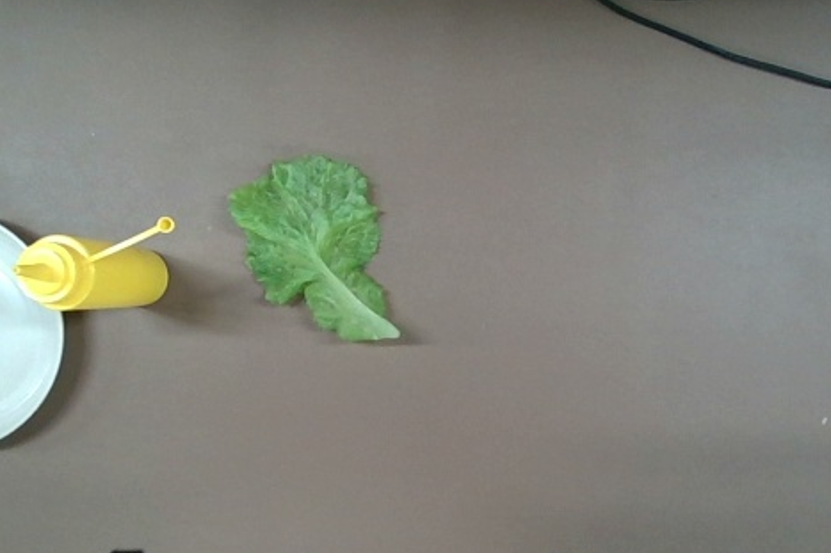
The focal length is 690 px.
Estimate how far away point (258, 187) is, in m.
0.559
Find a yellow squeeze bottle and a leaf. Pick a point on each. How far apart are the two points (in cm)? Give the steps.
Yellow squeeze bottle: pixel (64, 272), depth ≈ 42.2 cm
Leaf: pixel (306, 216), depth ≈ 55.0 cm
Difference across the image ≈ 14.3 cm
Depth difference = 55.0 − 42.2 = 12.8 cm
Total distance = √(difference across the image² + depth difference²) = √(14.3² + 12.8²) = 19.2 cm
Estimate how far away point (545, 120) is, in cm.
55.8
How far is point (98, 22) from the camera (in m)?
0.560
